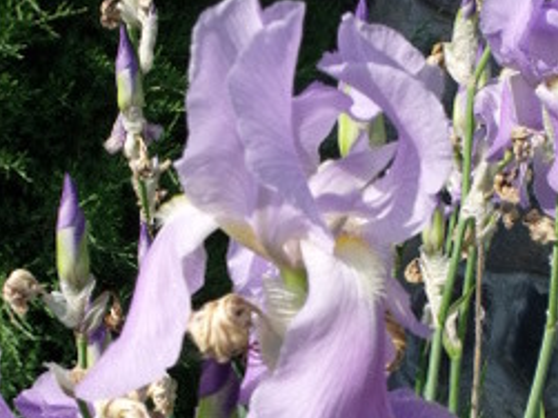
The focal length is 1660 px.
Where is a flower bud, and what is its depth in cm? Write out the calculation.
Pixel: (72, 241)
Edges: (65, 174), (76, 290)
Apparent size = sqrt((76 - 65)^2 + (290 - 174)^2) = 117 px
Actual size ≈ 5.5 cm
Depth = focal length * actual size / apparent size = 1660 * 5.5 / 117 = 78.0 cm
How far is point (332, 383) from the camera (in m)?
0.57
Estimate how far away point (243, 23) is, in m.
0.58
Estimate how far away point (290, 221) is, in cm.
59.5
